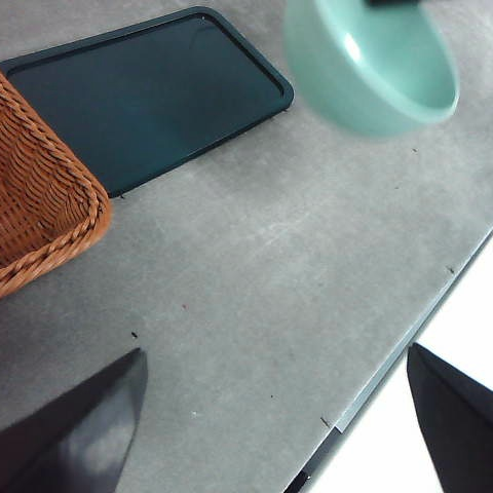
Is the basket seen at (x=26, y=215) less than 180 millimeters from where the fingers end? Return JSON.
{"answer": false}
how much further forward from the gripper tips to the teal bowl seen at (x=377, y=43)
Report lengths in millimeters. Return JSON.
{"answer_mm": 312}
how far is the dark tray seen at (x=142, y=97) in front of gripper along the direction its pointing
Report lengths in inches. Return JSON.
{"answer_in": 14.6}
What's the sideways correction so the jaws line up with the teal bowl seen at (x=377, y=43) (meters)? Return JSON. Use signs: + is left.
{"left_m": -0.079}
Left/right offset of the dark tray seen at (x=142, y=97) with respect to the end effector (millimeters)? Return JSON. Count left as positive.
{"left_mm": 134}
